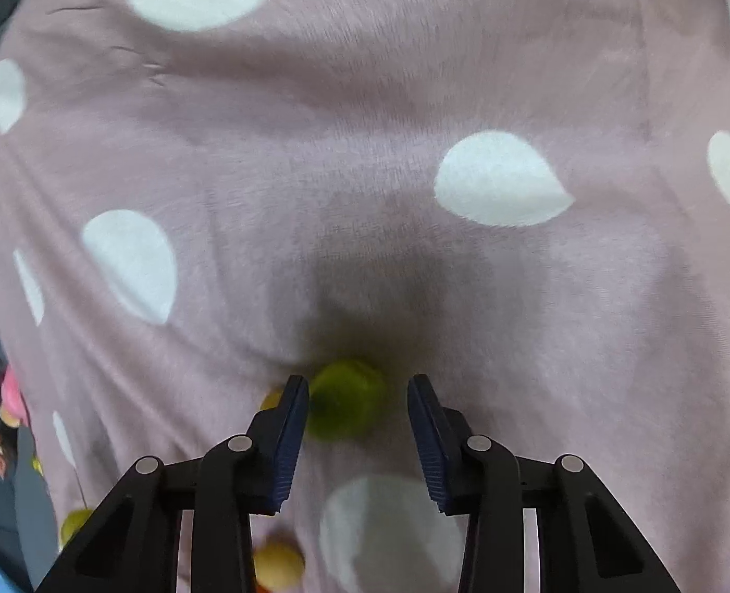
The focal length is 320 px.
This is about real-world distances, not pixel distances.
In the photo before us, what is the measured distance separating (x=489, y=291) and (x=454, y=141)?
0.256 feet

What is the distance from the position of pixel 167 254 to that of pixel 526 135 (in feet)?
0.611

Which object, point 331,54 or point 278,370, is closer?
point 331,54

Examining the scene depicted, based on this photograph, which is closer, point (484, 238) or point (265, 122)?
point (484, 238)

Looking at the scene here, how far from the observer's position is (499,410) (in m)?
0.116

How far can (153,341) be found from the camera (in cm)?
14.8

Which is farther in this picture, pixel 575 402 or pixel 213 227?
pixel 213 227

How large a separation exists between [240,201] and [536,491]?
0.160 m

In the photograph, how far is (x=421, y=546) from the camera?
104 mm

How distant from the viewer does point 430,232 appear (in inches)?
4.83

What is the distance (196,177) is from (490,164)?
5.68 inches

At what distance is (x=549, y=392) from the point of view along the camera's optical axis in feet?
0.351

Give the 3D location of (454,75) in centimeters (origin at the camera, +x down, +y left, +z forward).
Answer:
(-9.6, -4.0, 11.3)

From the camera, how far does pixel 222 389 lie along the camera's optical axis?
0.506ft

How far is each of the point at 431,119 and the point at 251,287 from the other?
114mm

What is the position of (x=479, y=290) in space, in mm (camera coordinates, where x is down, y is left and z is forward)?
(-2, -42, 113)

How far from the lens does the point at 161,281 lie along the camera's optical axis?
0.437ft

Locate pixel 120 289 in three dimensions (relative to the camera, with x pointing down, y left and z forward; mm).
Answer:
(-4, 133, 137)

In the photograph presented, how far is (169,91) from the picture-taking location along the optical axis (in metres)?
0.111

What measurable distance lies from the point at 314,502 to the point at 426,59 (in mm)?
205

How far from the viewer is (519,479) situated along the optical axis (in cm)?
6.1
